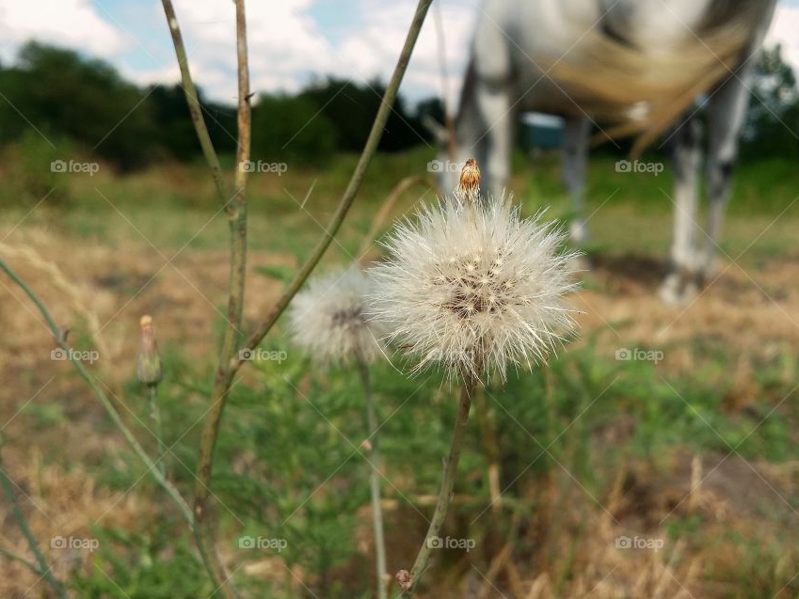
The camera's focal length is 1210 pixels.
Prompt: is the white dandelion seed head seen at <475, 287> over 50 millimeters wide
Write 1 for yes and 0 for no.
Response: 0

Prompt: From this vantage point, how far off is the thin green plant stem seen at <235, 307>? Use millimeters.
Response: Its depth is about 234 millimeters.

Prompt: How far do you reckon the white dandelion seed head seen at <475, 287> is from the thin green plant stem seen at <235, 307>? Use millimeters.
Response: I get 47 millimeters.

